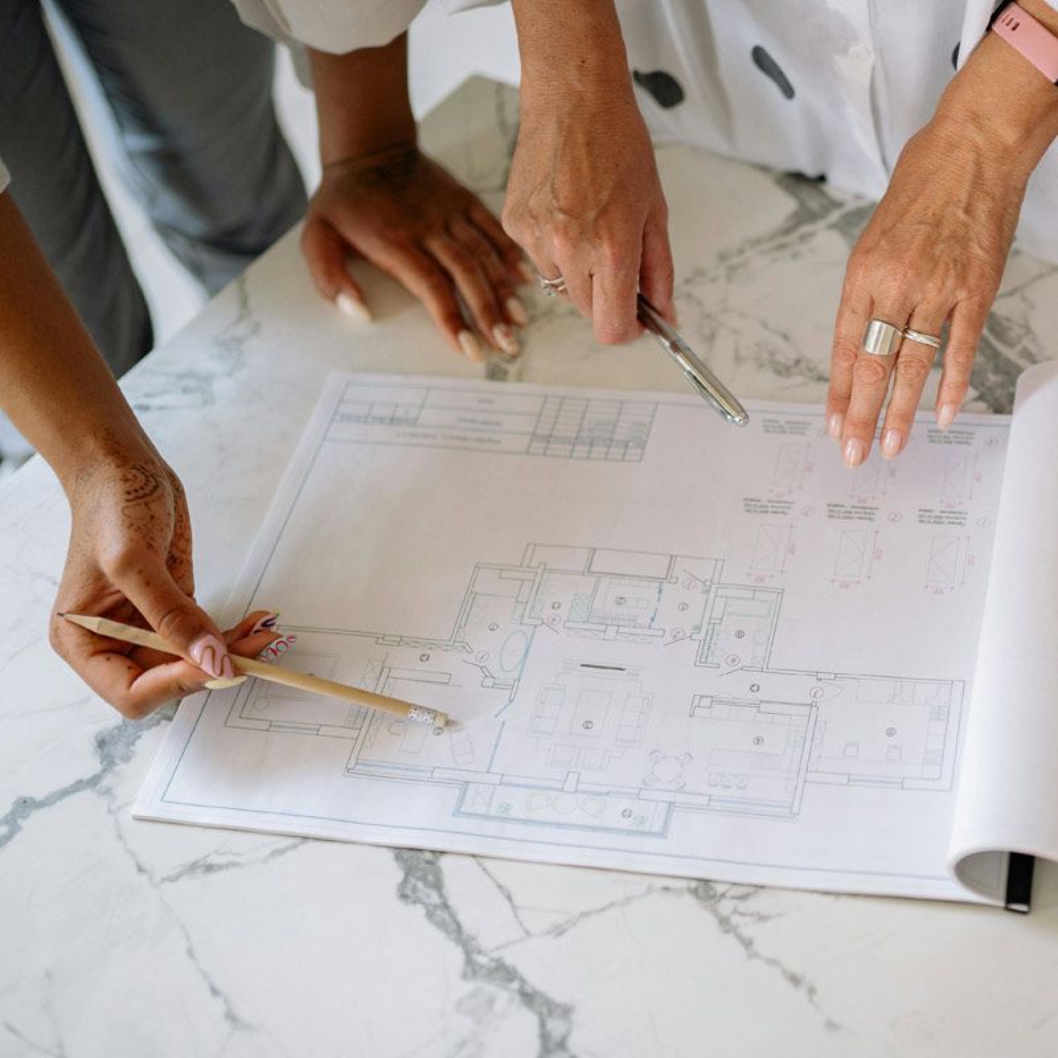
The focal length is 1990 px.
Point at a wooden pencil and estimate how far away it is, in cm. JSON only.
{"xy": [269, 672], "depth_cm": 93.2}
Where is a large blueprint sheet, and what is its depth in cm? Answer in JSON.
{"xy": [612, 640], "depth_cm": 94.0}
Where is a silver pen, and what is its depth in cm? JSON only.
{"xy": [692, 364], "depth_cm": 100.3}
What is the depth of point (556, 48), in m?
1.049
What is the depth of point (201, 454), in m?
1.087
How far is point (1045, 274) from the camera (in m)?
1.061
